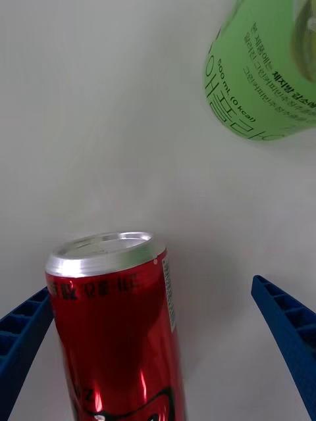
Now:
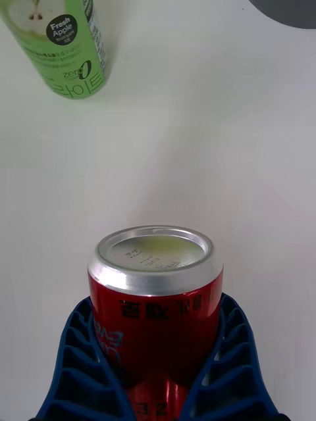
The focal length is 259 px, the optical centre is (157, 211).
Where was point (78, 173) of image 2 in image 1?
[219, 265]
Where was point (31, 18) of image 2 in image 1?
out of view
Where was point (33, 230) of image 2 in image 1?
hidden
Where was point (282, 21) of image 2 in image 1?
out of view
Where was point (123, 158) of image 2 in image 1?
[291, 256]
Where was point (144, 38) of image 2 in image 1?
out of view
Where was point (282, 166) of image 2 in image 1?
out of view
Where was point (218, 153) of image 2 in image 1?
out of view
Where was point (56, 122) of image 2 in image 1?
[205, 169]
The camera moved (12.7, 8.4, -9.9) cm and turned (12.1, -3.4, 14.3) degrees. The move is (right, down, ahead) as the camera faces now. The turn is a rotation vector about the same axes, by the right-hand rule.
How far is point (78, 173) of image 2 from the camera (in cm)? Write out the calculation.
Same point in image 1: (219, 265)
Lens distortion: small
With the camera's turn undone = (219, 265) rotated by (-12.1, 3.4, -14.3) degrees = (260, 306)
Parallax in x = 260 - 78 = 182 px
Pixels from centre = 260 - 157 = 103 px
Depth = (focal length * move right - pixels from centre * move ahead) / parallax = (259 * 12.7 - 103 * (-9.9)) / 182 = (3289.3 - (-1019.7)) / 182 = 4309 / 182 = 23.7 cm
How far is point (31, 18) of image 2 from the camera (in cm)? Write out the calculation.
Same point in image 1: out of view, so can't triangulate
Depth ~ 15.4 cm
